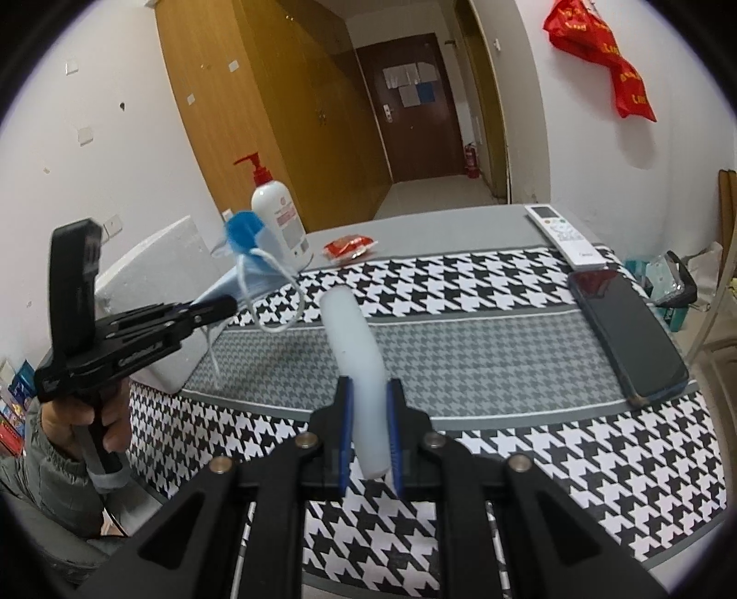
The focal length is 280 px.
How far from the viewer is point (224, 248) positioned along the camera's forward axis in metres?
1.51

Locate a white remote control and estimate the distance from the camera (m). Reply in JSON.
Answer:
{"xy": [564, 235], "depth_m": 0.286}

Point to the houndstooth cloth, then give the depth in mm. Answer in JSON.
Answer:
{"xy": [506, 350], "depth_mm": 215}

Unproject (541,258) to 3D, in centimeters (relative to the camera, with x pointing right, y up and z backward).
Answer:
(21.0, 6.8, -29.6)

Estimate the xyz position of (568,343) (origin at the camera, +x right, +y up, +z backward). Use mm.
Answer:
(170, -25, -197)

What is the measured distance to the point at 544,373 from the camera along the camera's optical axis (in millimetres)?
186

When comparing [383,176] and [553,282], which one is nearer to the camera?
[553,282]

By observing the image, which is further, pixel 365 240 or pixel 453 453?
pixel 365 240

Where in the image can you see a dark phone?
(626, 331)

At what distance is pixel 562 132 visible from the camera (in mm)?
784

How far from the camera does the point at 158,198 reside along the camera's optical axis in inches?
43.26

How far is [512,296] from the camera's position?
261 millimetres

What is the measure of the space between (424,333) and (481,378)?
2.83 inches

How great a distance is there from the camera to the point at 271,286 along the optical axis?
0.22m

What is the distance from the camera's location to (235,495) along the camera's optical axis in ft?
0.20

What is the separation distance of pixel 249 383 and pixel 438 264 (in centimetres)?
26.0

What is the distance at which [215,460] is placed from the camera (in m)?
0.07

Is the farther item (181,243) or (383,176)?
(383,176)

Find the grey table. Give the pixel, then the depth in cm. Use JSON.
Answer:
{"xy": [442, 230], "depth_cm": 41.2}

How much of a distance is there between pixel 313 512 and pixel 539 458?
0.500ft

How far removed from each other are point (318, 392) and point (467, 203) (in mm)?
2661
